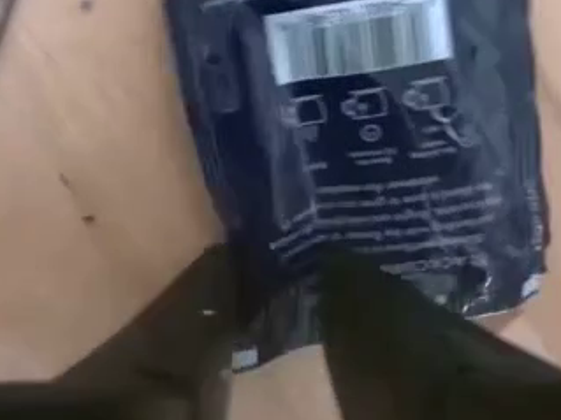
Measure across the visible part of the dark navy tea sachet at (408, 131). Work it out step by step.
Physical size ≈ 5.7 cm
Opposite edges: (202, 169), (536, 108)
Apparent size = √((536 − 202)² + (169 − 108)²) = 340 px
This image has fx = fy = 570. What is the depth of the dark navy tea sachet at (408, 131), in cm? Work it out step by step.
Depth = focal length × physical size / apparent size = 570 × 5.7 / 340 = 9.6 cm
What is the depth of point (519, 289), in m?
0.100
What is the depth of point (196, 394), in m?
0.057
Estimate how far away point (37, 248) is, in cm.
10.2
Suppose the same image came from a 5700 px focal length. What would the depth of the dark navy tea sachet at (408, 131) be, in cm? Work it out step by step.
Depth = focal length × physical size / apparent size = 5700 × 5.7 / 340 = 95.6 cm
